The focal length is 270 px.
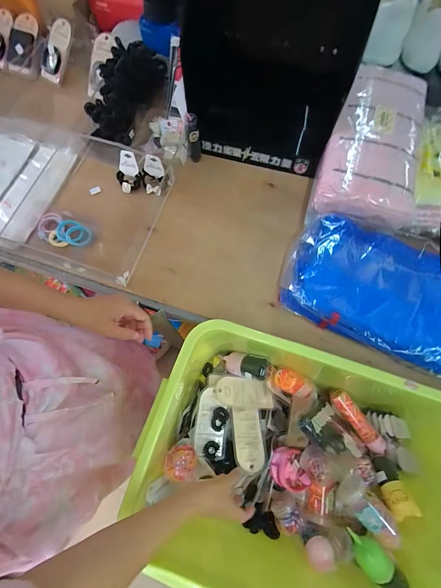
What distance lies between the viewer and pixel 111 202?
2.024 ft

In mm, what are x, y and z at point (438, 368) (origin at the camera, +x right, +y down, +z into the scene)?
(368, 126, 441)

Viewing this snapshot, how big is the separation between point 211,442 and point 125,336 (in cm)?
31.2

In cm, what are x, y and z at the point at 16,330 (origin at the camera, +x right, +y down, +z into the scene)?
(-27.2, 4.9, 35.3)

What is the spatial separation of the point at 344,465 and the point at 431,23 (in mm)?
936

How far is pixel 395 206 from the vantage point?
0.466m

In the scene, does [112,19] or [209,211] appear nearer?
[209,211]

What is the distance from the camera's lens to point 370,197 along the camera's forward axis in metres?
0.463

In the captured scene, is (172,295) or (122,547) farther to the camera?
(172,295)

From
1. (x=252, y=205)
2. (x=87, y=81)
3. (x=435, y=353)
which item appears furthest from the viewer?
(x=87, y=81)

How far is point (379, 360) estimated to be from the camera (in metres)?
0.494

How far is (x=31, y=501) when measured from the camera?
29.9 centimetres

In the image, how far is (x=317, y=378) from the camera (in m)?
0.666

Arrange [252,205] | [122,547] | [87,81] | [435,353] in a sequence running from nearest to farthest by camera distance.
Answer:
1. [122,547]
2. [435,353]
3. [252,205]
4. [87,81]

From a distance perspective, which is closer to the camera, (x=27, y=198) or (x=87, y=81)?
(x=27, y=198)

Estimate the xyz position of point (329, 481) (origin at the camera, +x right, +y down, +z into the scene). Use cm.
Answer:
(22.8, 39.0, 53.4)

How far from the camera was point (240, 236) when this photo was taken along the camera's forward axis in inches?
24.00

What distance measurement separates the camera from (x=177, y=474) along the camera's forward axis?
47.7 centimetres

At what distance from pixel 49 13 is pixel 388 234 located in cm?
101.3

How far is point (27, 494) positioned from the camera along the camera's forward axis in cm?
28.9

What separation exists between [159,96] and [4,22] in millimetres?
538

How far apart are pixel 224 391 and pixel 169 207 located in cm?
43.5

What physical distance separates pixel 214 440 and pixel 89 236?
510mm
